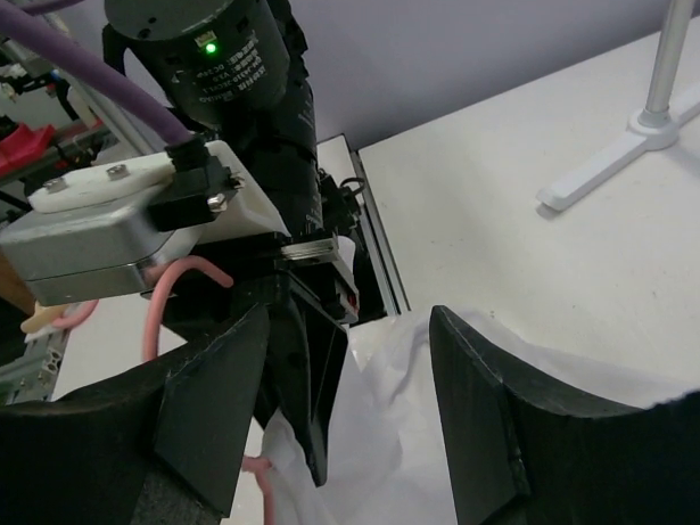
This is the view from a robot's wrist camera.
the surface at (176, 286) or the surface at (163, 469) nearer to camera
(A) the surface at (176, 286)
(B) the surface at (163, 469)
B
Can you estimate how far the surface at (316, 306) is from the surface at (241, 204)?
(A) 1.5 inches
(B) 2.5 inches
B
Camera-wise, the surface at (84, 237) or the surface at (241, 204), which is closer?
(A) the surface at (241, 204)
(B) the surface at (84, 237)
B
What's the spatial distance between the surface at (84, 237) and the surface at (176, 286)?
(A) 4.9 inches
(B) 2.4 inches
B
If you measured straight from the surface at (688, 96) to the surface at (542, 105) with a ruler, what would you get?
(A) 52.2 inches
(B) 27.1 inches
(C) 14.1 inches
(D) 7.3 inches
D
